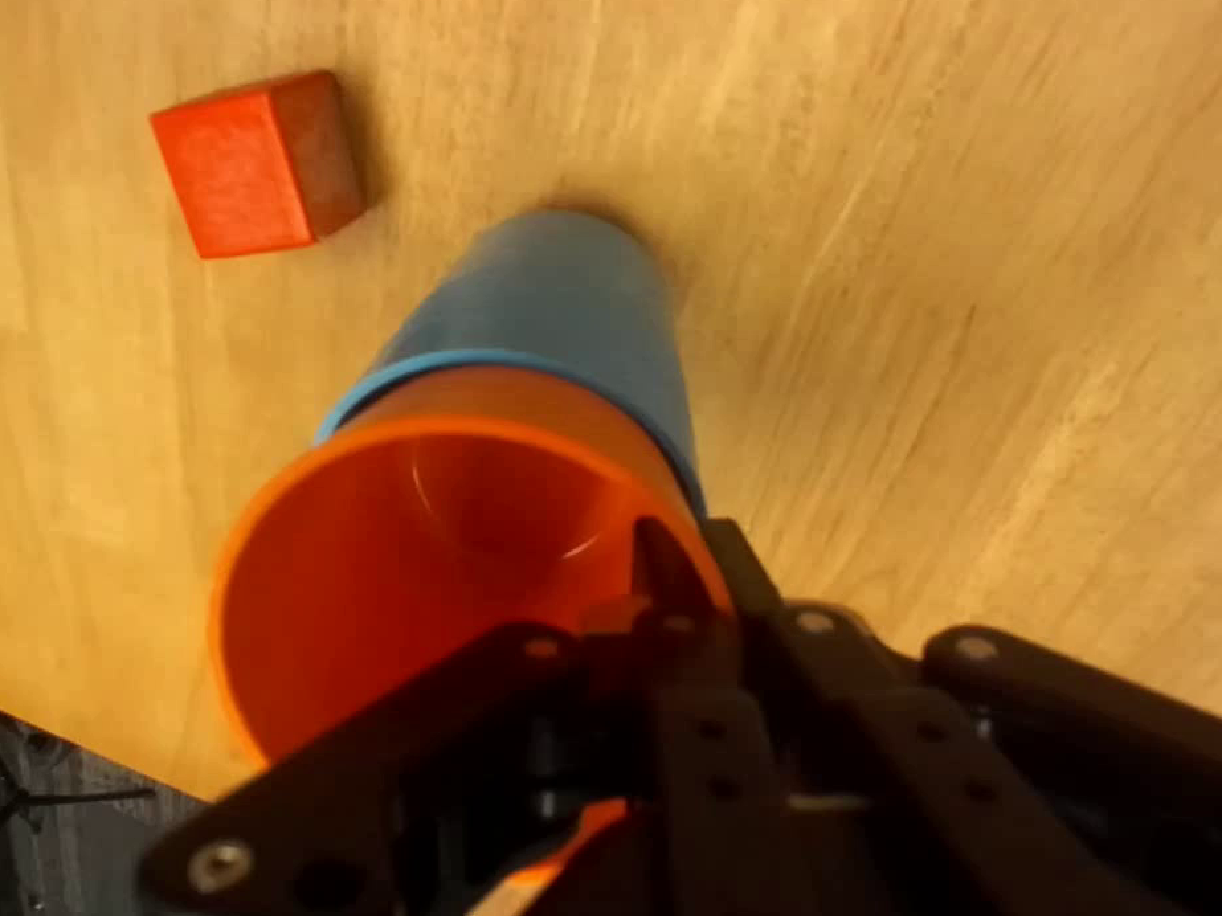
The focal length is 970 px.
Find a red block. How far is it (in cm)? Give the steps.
Location: (254, 144)
Edge pixels: (174, 191), (348, 147)
Size in pixels = sqrt((348 - 174)^2 + (191 - 147)^2) = 179 px
Real size ≈ 4.4 cm
Distance from the camera = focal length * real size / size in pixels = 970 * 4.4 / 179 = 23.8 cm
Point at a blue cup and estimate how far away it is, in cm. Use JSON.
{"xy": [548, 303], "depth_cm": 17.1}
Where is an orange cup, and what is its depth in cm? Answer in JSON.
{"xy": [442, 528], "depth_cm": 20.9}
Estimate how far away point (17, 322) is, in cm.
32.2
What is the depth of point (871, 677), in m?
0.114
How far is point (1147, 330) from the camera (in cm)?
20.8
